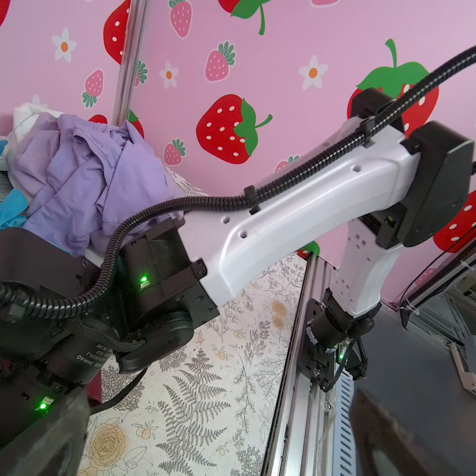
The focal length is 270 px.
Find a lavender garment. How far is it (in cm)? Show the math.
Position in the image: (90, 171)
Opposite edges: (28, 214), (140, 135)
Apparent size = sqrt((140 - 28)**2 + (214 - 135)**2) = 137 px
Physical size ~ 23.0 cm
Depth = focal length * physical size / apparent size = 270 * 23.0 / 137 = 45.3 cm
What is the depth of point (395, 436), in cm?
7.3
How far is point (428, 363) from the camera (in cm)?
63.6
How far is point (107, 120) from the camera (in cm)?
78.6
